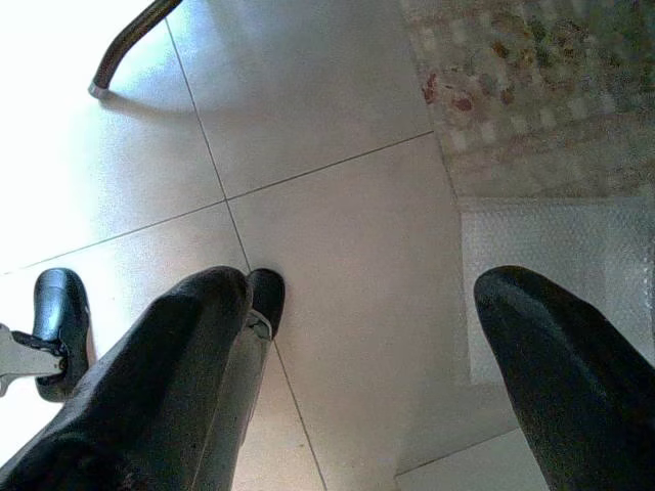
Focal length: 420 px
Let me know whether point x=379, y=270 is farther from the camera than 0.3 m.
Yes.
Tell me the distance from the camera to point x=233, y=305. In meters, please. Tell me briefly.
The range from the camera to point x=233, y=305 is 0.09 m.
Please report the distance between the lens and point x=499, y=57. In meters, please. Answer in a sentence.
The distance from the camera to point x=499, y=57 comes out to 0.65 m.
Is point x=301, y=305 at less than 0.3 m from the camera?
No.
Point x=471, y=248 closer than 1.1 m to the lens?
Yes.
